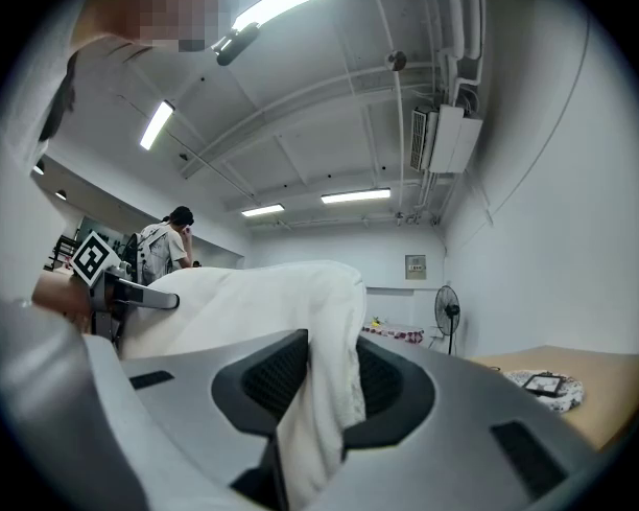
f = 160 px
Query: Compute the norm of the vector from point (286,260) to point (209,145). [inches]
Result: Around 131.2 in.
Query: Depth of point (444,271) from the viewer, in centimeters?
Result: Around 279.2 cm.
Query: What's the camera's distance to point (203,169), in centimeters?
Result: Around 281.5 cm.
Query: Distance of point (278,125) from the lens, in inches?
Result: Around 75.4 in.
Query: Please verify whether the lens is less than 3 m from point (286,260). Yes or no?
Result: No.
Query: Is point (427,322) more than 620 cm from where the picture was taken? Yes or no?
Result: No.
